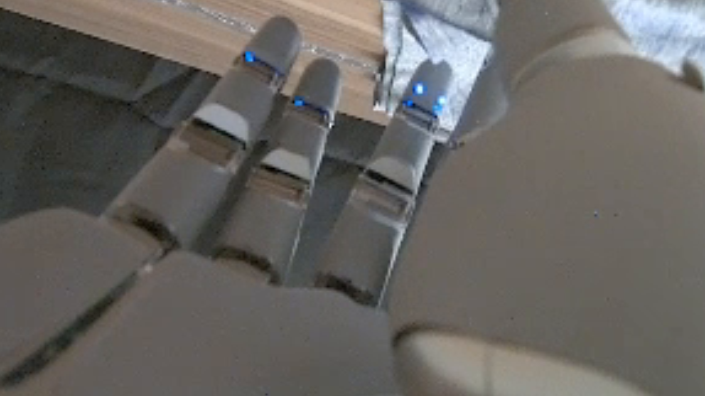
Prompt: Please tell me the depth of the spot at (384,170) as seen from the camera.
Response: Somewhere near 0.131 m.

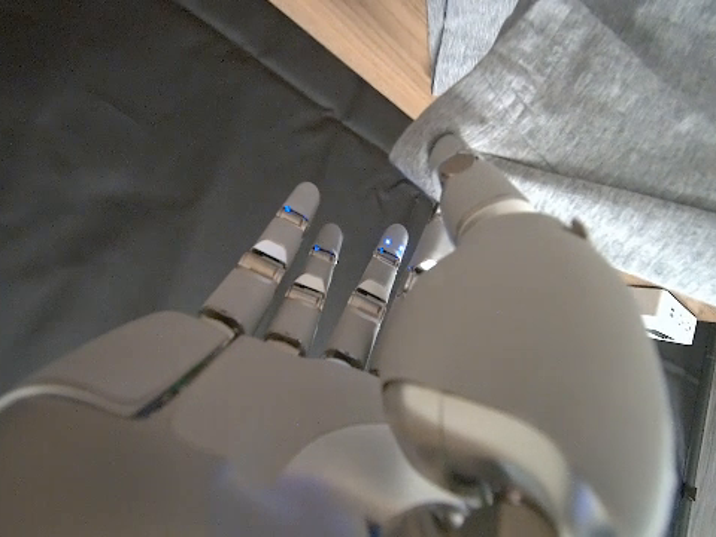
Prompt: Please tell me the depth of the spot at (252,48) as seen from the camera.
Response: Somewhere near 0.304 m.

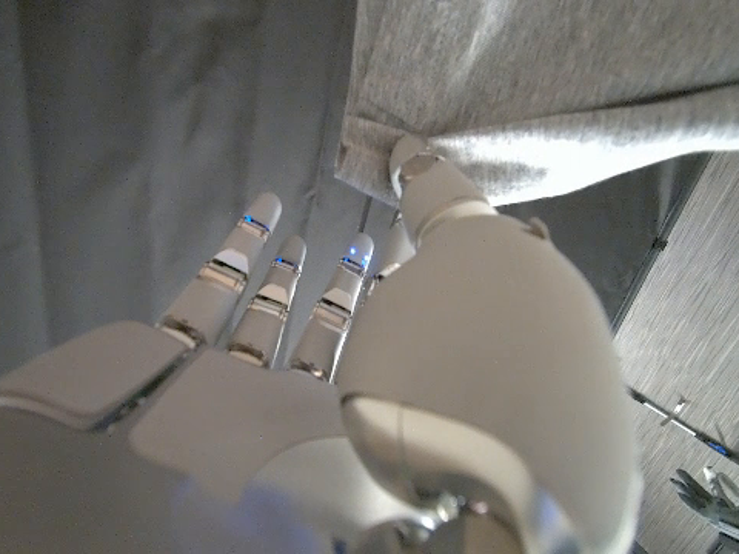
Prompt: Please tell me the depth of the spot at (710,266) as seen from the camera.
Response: Somewhere near 1.644 m.

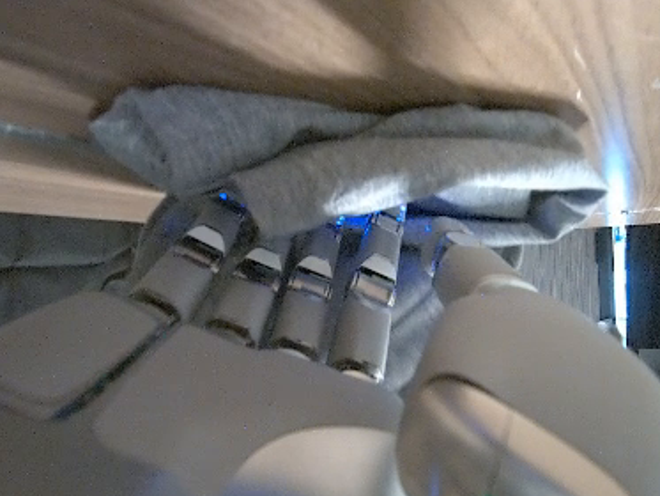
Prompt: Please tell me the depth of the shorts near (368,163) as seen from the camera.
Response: Somewhere near 0.102 m.

